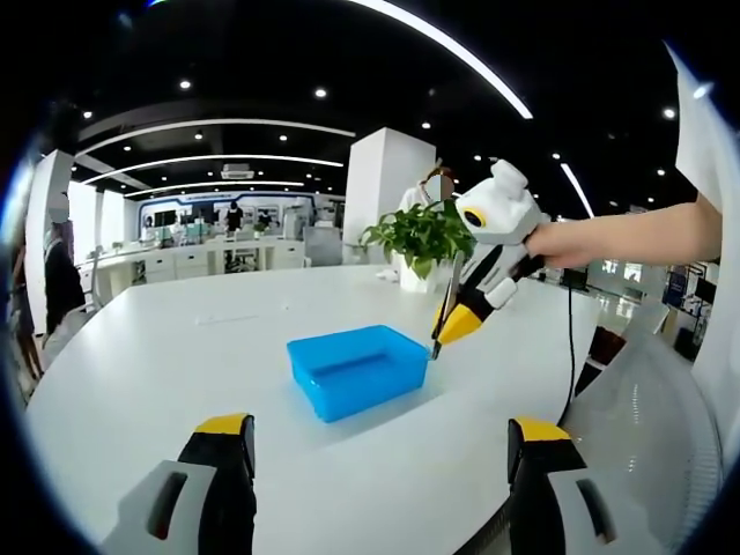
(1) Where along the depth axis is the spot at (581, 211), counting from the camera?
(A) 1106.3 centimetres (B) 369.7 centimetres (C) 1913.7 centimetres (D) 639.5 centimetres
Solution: (B)
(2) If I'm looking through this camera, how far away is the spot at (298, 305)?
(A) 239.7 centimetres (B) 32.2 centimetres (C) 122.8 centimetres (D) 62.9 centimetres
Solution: (D)
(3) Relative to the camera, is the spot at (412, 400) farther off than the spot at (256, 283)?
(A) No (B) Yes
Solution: (A)
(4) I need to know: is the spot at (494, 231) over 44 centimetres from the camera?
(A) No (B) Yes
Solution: (A)
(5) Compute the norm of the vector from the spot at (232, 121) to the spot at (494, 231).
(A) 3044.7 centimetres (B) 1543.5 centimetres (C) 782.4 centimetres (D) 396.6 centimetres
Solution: (D)
